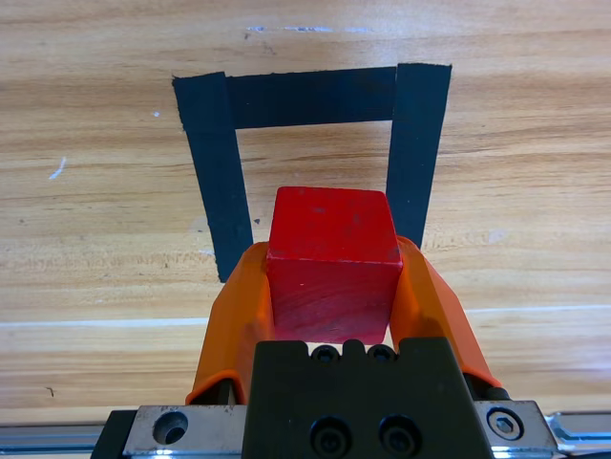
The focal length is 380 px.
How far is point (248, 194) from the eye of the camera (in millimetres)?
167

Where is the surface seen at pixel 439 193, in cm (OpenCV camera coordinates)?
(6.0, -1.7, 16.6)

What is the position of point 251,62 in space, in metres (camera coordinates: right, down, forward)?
(-0.019, -0.061, 0.135)

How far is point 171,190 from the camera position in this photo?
16.6 cm

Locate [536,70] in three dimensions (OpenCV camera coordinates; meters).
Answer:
(0.085, -0.059, 0.136)

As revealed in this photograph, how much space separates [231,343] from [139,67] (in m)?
0.11

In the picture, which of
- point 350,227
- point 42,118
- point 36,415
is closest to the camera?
point 350,227

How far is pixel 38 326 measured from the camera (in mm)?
220

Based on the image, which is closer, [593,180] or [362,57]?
[362,57]

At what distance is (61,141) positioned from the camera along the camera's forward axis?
0.501ft

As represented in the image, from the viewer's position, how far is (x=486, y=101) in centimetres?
14.2

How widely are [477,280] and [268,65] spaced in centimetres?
14.8

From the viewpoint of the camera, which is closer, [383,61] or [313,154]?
[383,61]

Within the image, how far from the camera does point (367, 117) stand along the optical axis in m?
0.15

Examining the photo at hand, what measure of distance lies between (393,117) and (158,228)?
117mm

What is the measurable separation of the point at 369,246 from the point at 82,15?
0.12 meters

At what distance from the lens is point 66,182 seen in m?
0.16

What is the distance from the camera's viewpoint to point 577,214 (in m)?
0.17

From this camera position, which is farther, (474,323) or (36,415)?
(36,415)

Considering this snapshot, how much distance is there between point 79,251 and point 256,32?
136mm

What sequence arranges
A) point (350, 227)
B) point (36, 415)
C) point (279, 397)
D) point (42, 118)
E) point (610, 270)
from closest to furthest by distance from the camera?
point (279, 397), point (350, 227), point (42, 118), point (610, 270), point (36, 415)

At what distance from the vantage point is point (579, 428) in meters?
0.27

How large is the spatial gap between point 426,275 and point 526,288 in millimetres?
121
